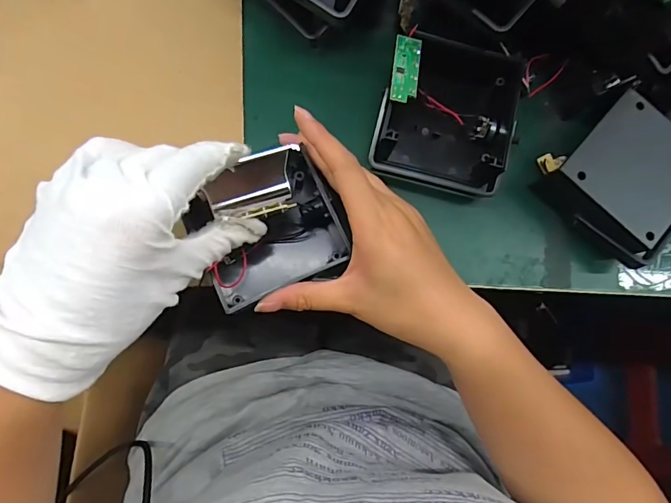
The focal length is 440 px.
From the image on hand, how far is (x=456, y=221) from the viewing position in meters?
0.322

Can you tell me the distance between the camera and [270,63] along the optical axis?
12.78 inches

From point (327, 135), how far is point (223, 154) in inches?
2.45

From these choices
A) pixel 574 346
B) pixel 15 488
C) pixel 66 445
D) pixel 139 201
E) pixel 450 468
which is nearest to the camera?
pixel 139 201

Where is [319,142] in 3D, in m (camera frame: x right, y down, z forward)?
(-0.009, -0.062, 0.248)

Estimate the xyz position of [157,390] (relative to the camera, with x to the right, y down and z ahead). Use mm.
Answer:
(-189, 147, 463)

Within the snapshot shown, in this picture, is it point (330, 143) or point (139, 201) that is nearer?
point (139, 201)

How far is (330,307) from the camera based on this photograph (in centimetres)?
26.3

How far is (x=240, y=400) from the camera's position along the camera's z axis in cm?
41.8

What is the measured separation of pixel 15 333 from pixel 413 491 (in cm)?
21.9

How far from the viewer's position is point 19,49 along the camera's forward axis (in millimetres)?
308

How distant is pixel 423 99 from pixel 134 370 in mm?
429

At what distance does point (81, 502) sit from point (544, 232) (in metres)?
0.519

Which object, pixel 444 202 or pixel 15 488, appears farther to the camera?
pixel 444 202

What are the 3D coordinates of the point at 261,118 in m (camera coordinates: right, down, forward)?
(-0.054, -0.097, 0.318)

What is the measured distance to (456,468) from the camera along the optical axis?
1.175 feet

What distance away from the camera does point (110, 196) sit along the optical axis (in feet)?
0.607

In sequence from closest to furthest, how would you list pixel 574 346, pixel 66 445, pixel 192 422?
pixel 192 422 → pixel 66 445 → pixel 574 346

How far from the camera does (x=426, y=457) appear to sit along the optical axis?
35.1cm

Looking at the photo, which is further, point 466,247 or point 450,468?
point 450,468

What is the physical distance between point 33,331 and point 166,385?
0.299 metres

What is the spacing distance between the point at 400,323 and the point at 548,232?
0.147 meters

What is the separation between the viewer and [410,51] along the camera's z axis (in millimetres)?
290
